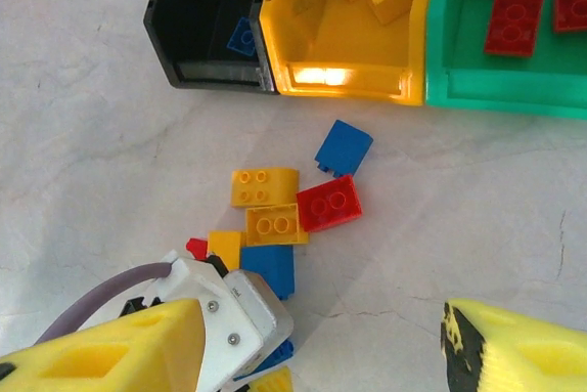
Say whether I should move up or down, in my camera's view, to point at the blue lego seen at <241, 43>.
Up.
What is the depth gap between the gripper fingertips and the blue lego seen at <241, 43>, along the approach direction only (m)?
0.324 metres.
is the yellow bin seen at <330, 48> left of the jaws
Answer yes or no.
No.
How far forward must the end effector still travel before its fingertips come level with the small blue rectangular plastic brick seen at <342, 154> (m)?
0.225 metres.
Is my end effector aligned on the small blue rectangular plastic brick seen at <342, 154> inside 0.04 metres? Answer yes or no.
No.
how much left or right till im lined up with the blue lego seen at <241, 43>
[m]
0.072 metres to the left.
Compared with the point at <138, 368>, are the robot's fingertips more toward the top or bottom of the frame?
Top.
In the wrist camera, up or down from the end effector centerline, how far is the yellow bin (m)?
0.010 metres up.
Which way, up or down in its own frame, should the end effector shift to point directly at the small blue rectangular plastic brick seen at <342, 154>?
Down.
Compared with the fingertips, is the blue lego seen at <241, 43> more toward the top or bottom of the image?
Top.
